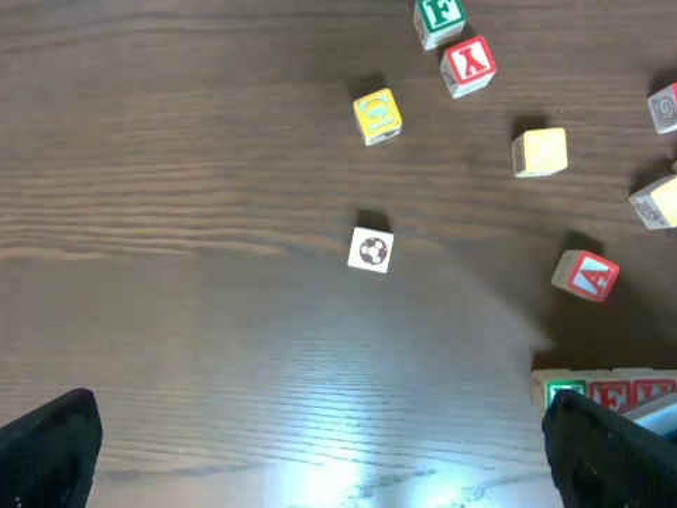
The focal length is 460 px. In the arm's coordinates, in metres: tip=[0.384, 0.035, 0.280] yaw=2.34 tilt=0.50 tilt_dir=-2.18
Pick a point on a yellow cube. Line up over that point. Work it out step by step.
Yellow cube: at (378, 117)
Going straight down, the gripper lands at: (352, 306)
Offset right in the picture: about 0.020 m
Offset up in the picture: about 0.147 m
Picture right, in the arm's axes = (cos(yaw), sin(yaw)) = (cos(2.34), sin(2.34)) = (-0.696, 0.718)
Picture up, in the arm's axes = (-sin(yaw), cos(yaw)) = (-0.718, -0.696)
Move = offset right * picture right + offset up * picture up = 0.020 * (-0.696, 0.718) + 0.147 * (-0.718, -0.696) = (-0.119, -0.088) m
Goal = tip + move = (0.384, 0.035) + (-0.119, -0.088) = (0.265, -0.053) m
Length of the move = sqrt((-0.119)^2 + (-0.088)^2) = 0.148 m
Lined up before moving (within 0.02 m)? 0.148 >= 0.02, so no
